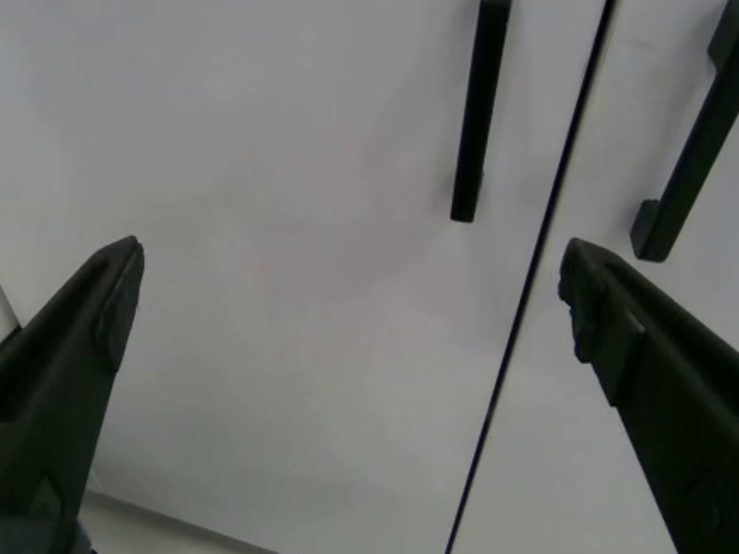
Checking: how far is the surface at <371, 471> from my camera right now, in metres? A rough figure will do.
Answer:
~0.44 m
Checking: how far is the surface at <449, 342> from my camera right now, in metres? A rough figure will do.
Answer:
~0.33 m
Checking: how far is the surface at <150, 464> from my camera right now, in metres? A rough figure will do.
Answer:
~0.55 m
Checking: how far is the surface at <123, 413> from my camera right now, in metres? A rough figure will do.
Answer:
~0.49 m
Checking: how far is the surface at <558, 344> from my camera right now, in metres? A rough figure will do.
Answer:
~0.31 m
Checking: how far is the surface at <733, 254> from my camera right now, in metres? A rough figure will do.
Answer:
~0.26 m
